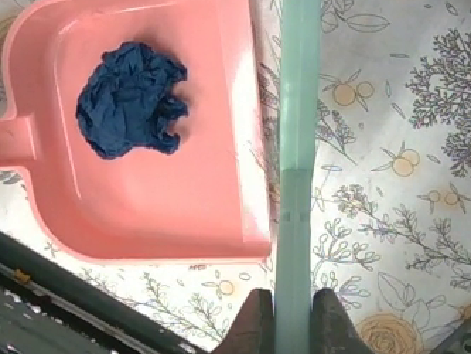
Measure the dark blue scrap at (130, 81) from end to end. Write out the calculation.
True size ≈ 5.2 cm
Edges: (129, 43), (133, 146)
Size in the image = √((133 − 129)² + (146 − 43)²) = 103 px
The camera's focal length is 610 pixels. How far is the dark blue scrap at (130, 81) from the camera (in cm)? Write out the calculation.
Depth = focal length × true size / size in the image = 610 × 5.2 / 103 = 30.8 cm
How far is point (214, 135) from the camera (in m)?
0.329
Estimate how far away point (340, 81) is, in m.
0.310
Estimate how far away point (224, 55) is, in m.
0.315
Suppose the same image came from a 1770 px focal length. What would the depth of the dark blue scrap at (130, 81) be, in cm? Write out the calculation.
Depth = focal length × true size / size in the image = 1770 × 5.2 / 103 = 89.4 cm
